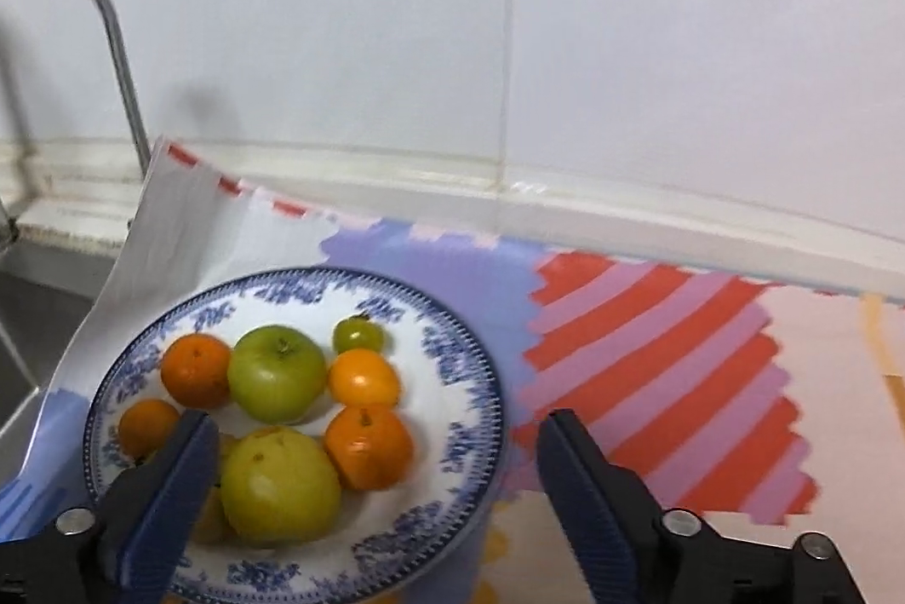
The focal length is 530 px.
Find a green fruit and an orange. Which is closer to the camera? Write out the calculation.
Green fruit: pixel (277, 371), depth ≈ 23.6 cm
Orange: pixel (368, 444), depth ≈ 21.0 cm
Comparison: 21.0 < 23.6
Closer: orange
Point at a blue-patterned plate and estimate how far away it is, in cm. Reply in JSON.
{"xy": [386, 536], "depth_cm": 19.8}
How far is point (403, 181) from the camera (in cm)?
36.8
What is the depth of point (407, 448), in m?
0.217
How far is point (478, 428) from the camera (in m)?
0.237
